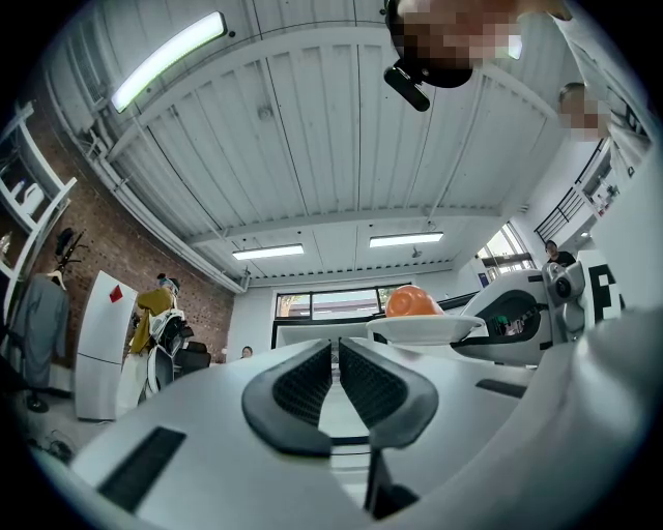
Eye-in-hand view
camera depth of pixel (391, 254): 3.23 m
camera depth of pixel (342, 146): 1.39 m
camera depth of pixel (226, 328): 3.09 m
